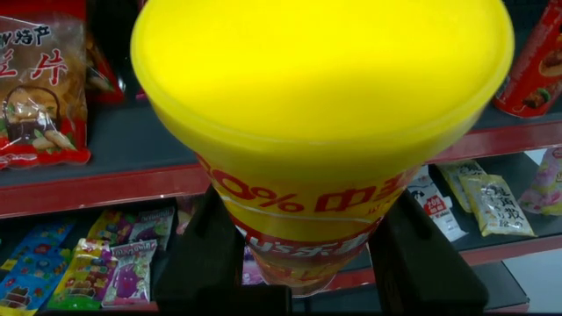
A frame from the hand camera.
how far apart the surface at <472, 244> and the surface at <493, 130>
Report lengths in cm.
Estimated: 46.8 centimeters.
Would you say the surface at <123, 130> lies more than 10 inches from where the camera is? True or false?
true
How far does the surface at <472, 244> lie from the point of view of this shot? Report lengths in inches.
I'd estimate 28.1 inches.
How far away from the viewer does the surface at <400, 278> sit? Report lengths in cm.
It's about 7.0 centimeters away.
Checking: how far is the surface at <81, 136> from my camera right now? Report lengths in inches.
14.5 inches from the camera.
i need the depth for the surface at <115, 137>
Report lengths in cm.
Somewhere near 39.4 centimeters.
